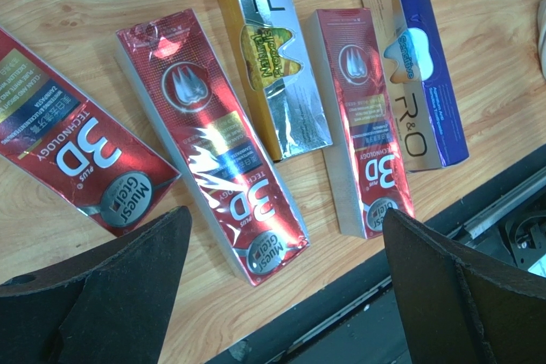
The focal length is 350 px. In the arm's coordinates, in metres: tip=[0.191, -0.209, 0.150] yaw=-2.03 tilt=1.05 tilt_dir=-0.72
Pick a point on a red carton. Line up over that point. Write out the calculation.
Red carton: pixel (9, 99)
Where the gripper would land: (225, 216)
Offset right in the image ≈ -0.128 m
Offset up in the image ≈ 0.065 m
Image right, in the arm's axes = (cos(yaw), sin(yaw)) = (cos(-2.03), sin(-2.03)) = (-0.443, -0.896)
Image up, in the arm's axes = (-sin(yaw), cos(yaw)) = (0.896, -0.443)
Move = offset right × image right + offset up × image up = -0.128 × (-0.443, -0.896) + 0.065 × (0.896, -0.443) = (0.115, 0.086) m
Target = tip + move = (0.191, -0.209) + (0.115, 0.086) = (0.306, -0.123) m
Distance to move = √(0.115² + 0.086²) = 0.144 m
Lined up to begin with (within 0.02 m)? 0.144 ≥ 0.02, so no
